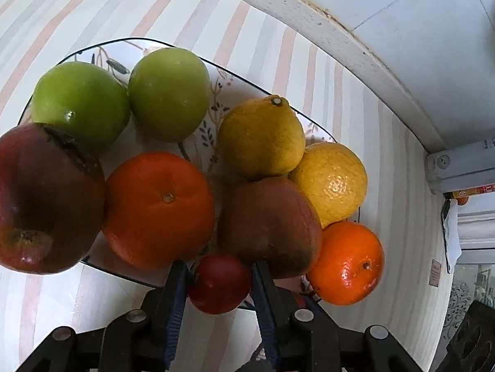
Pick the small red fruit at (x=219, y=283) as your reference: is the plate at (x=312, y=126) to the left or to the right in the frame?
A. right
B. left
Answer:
A
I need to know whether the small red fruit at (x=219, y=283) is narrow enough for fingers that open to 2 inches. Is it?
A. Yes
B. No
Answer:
A
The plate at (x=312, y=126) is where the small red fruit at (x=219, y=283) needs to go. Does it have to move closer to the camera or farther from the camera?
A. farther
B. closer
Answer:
A
